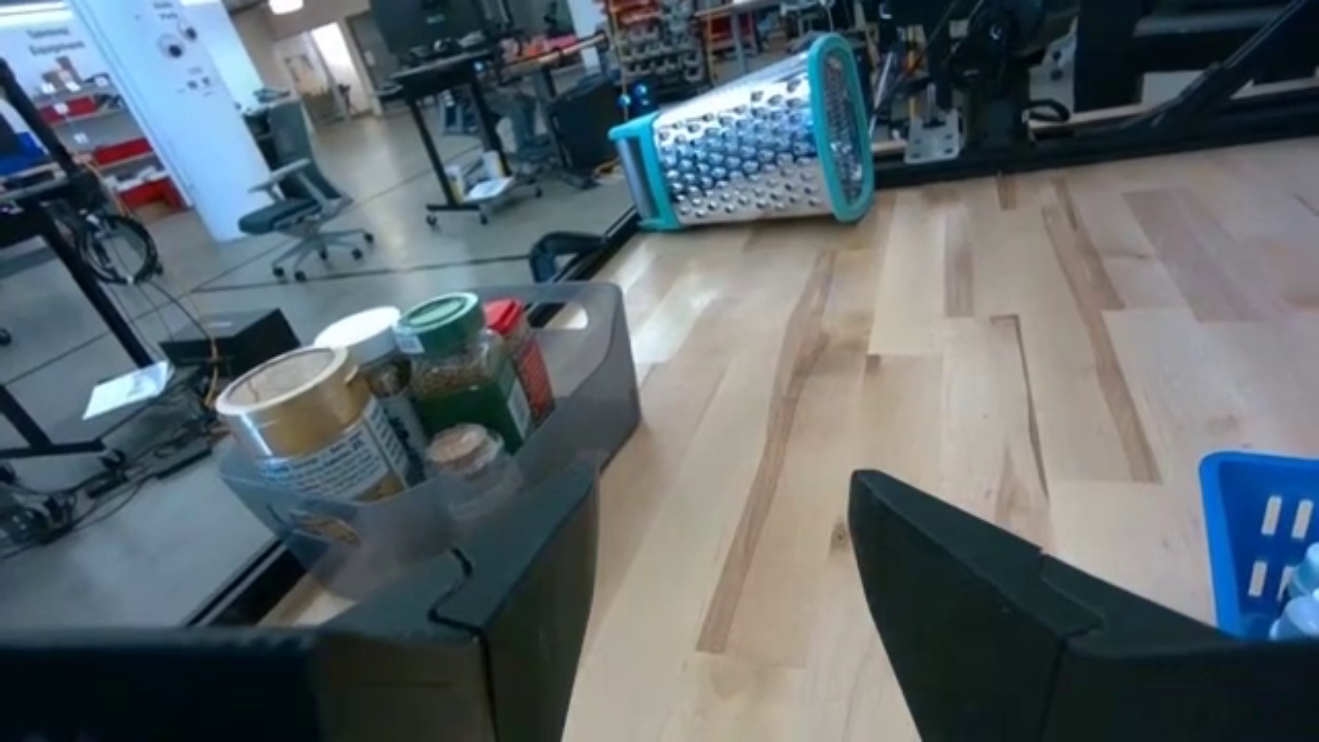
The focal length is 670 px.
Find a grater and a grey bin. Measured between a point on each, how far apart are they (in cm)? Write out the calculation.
Grater: at (753, 153), depth ≈ 60.1 cm
Grey bin: at (404, 526), depth ≈ 27.2 cm
Gap across the image ≈ 32.2 cm
Depth gap = 60.1 - 27.2 = 32.9 cm
Distance = √(gap across the image² + depth gap²) = √(32.2² + 32.9²) = 46.0 cm
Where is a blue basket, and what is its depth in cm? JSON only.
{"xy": [1262, 487], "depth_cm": 20.6}
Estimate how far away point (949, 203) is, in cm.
59.9
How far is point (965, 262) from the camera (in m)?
0.49
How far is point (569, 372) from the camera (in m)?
0.43
